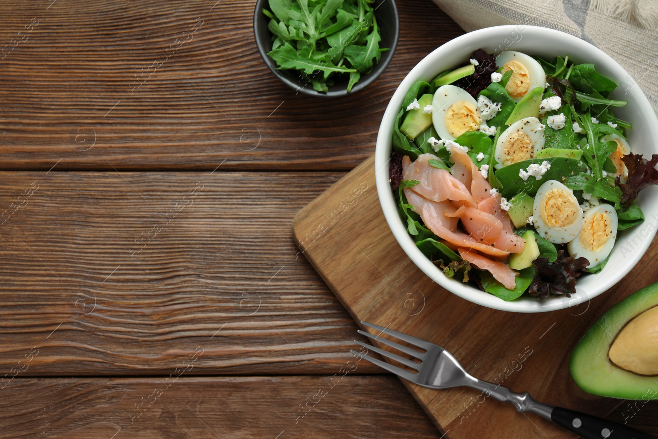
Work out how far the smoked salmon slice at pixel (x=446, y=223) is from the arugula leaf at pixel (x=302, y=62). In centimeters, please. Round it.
roughly 13 centimeters
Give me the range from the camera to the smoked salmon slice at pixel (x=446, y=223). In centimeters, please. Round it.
roughly 29 centimeters
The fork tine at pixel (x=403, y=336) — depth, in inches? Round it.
roughly 13 inches
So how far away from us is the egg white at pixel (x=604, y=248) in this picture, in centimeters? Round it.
roughly 29 centimeters
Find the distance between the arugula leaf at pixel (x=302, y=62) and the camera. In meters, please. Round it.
roughly 0.34 meters
